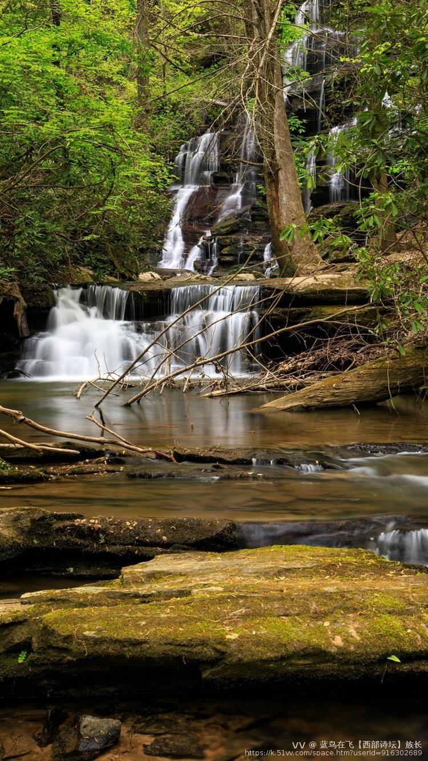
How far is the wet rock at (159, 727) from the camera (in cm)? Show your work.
Edge pixels: (132, 726), (180, 726)
Actual size ≈ 19.8 cm
Size in pixels = 180 − 132 = 48 px
Focal length ≈ 650 px
Distance from the camera = focal length × actual size / size in pixels = 650 × 19.8 / 48 = 268.1 cm
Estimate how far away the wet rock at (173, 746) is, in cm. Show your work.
Edge pixels: (143, 746), (203, 746)
Actual size ≈ 23.3 cm
Size in pixels = 203 − 143 = 60 px
Distance from the camera = focal length × actual size / size in pixels = 650 × 23.3 / 60 = 252.4 cm
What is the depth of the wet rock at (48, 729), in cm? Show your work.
Edge pixels: (60, 708), (39, 746)
Actual size ≈ 17.6 cm
Size in pixels = √((60 − 39)² + (746 − 708)²) = 43 px
Distance from the camera = focal length × actual size / size in pixels = 650 × 17.6 / 43 = 266.0 cm
